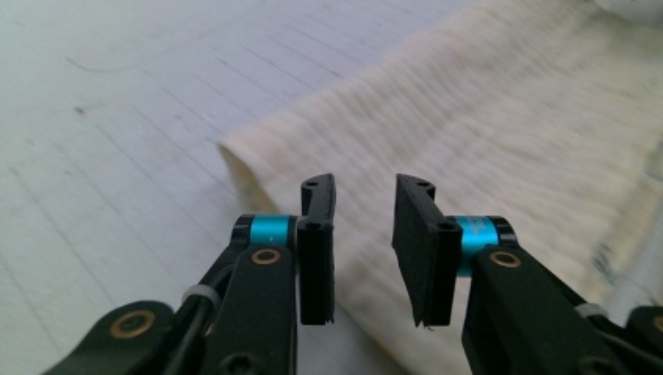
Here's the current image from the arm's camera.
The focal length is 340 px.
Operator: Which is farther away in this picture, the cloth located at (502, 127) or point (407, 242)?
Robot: That's the cloth located at (502, 127).
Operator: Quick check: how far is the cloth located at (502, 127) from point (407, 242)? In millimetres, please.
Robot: About 127 millimetres apart.
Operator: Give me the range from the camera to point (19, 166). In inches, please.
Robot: The camera is 6.1 inches from point (19, 166).
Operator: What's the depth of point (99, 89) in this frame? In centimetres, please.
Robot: Somewhere near 18.8 centimetres.
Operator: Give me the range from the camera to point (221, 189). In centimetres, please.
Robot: It's roughly 15.0 centimetres from the lens.
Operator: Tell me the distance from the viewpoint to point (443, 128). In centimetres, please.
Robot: Its depth is about 18.2 centimetres.
